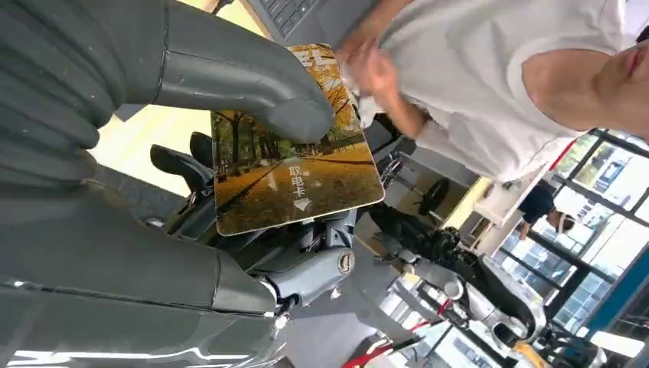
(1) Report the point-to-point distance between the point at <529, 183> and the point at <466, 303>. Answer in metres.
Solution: 1.38 meters.
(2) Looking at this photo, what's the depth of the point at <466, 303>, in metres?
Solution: 1.52 meters.
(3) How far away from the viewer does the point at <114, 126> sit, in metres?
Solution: 0.41 meters.
